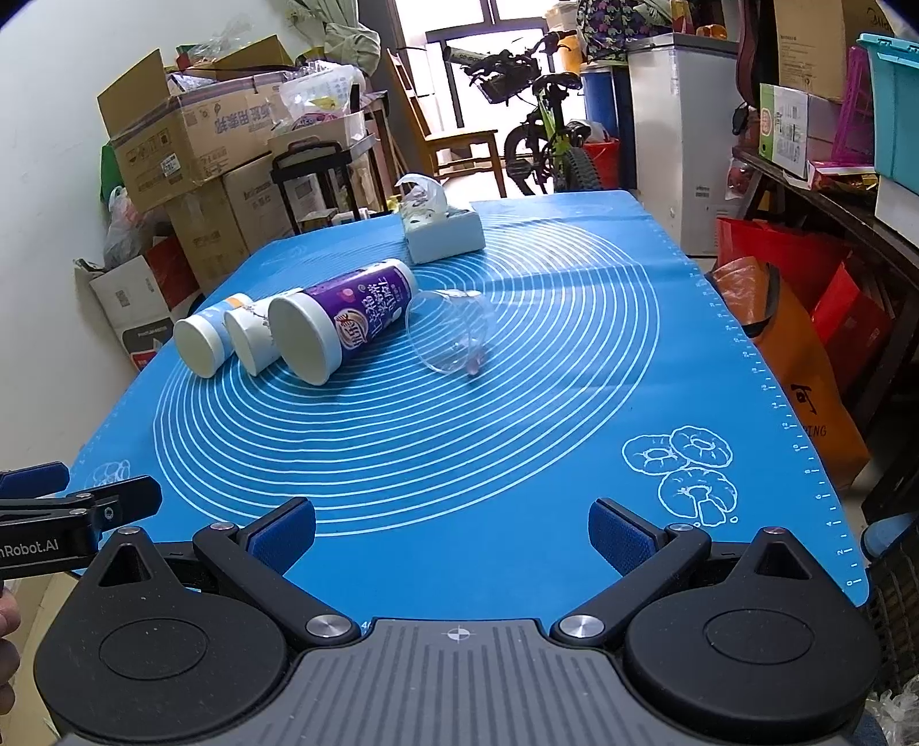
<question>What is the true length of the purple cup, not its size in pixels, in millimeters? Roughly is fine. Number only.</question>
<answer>119</answer>
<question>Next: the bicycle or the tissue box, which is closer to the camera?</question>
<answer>tissue box</answer>
